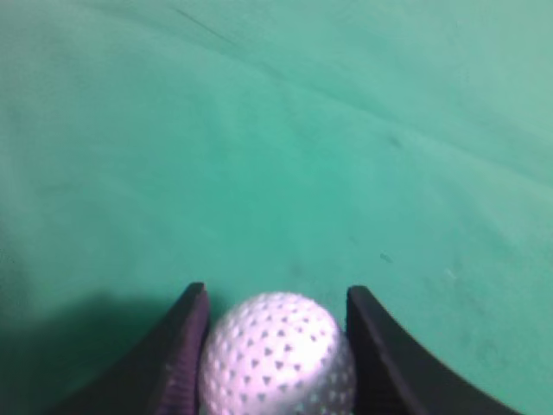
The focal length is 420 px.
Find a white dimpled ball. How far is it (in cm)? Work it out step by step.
Location: (277, 358)
Edges: (203, 353), (351, 353)
Size in the image = 351 − 203 = 148 px
Real size ≈ 3.4 cm
Depth = focal length × real size / size in the image = 420 × 3.4 / 148 = 9.6 cm
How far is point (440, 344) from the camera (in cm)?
21.1
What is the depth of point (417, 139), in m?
0.20
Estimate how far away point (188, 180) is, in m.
0.20
